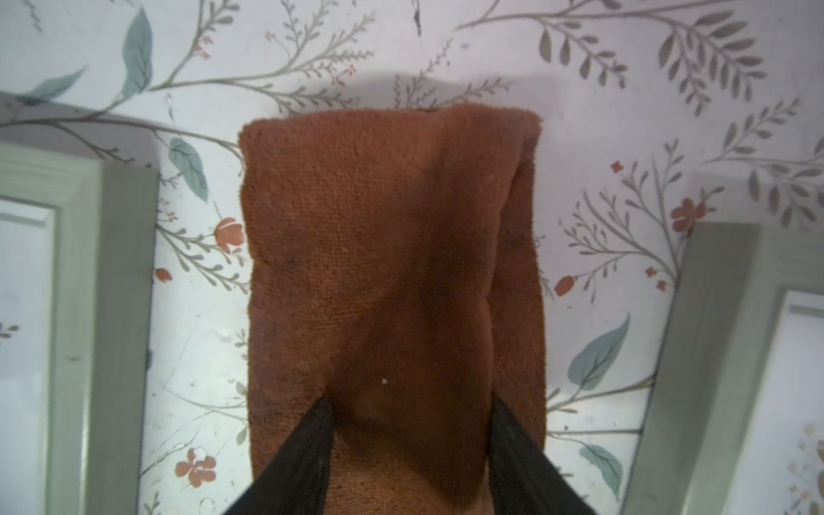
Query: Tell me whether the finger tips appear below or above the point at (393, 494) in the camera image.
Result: above
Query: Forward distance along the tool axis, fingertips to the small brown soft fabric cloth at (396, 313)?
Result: 1.5 centimeters
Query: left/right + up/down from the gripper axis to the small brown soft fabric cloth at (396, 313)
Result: left: 0.5 centimeters, up: 2.8 centimeters
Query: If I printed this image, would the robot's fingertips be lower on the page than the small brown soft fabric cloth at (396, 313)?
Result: yes
